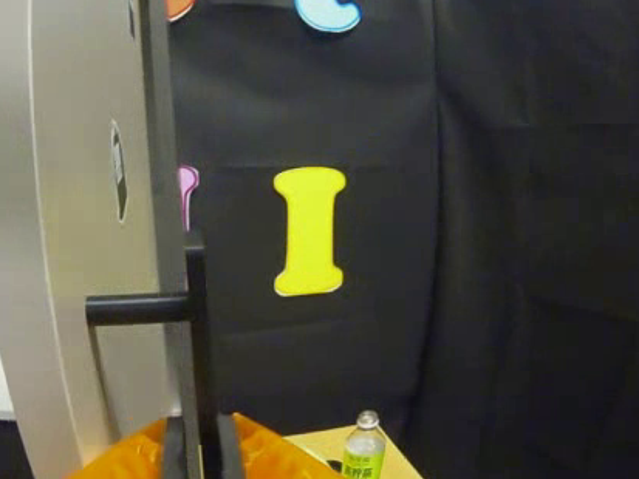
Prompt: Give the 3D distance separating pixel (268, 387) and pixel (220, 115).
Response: 68.7 cm

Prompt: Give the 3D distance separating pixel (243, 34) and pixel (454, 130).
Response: 53.1 cm

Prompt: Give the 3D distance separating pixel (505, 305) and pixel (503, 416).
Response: 28.6 cm

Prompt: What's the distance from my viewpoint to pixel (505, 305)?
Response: 103.0 cm

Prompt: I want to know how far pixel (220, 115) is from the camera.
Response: 96.5 cm

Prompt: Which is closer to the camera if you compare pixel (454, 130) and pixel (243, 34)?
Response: pixel (243, 34)

